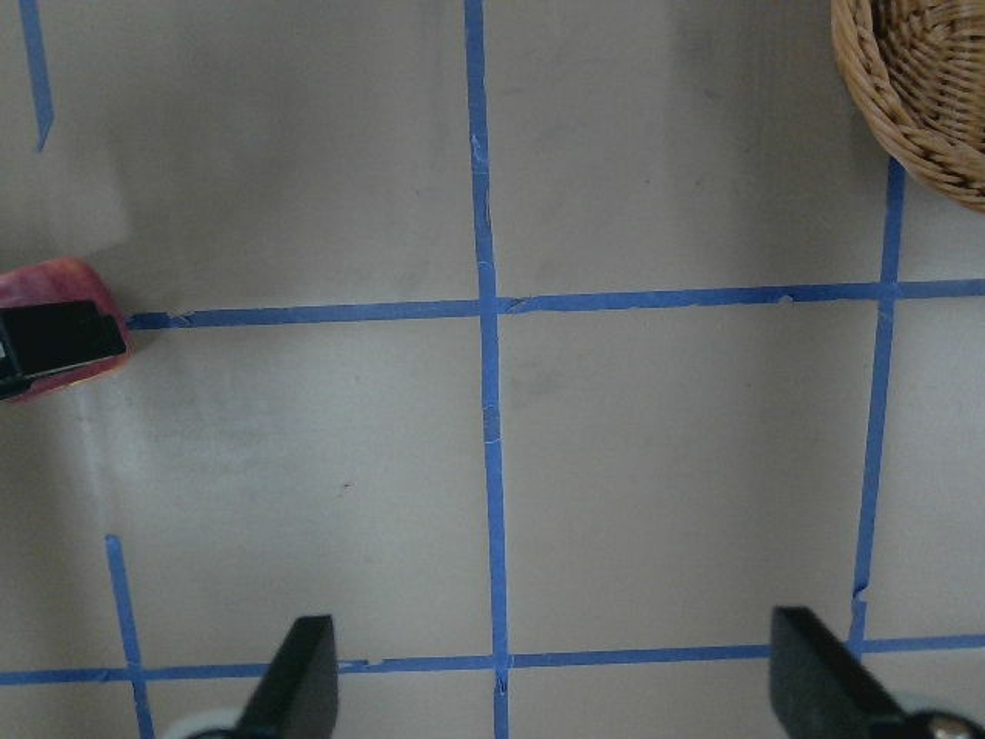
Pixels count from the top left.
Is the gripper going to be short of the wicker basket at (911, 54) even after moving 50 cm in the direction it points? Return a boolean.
False
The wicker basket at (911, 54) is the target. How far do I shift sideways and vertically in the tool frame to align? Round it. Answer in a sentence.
To line the gripper up with the wicker basket at (911, 54) in its own frame, it should move 21 cm to the right and 21 cm up.
